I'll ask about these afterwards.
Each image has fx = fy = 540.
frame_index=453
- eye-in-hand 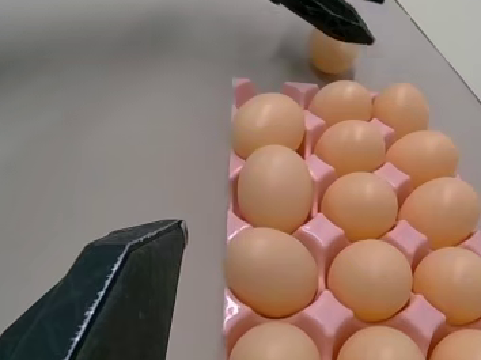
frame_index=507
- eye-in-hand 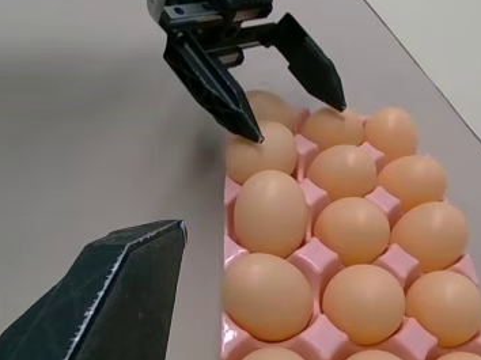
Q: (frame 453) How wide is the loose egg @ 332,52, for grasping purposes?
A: 1.4 inches
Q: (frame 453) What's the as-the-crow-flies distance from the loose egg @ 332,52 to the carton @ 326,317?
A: 9.4 inches
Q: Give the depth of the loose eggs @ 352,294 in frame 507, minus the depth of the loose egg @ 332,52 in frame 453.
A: -6.1 inches
